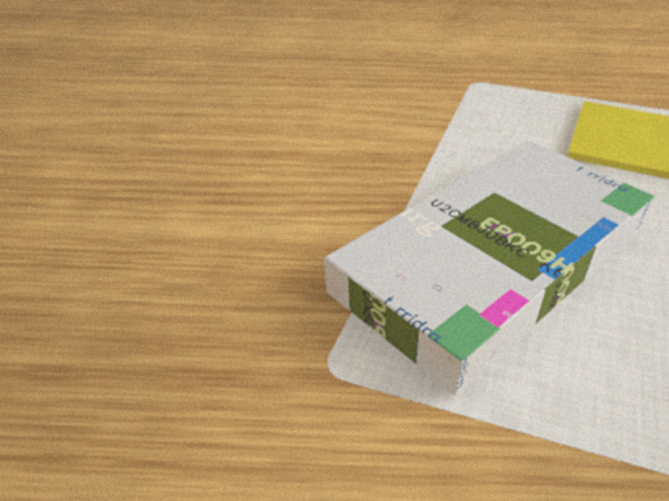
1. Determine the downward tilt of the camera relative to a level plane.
40 degrees
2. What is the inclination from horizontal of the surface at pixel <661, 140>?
0 degrees
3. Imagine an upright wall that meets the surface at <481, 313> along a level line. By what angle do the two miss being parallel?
90 degrees
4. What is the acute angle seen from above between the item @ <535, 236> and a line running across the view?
40 degrees
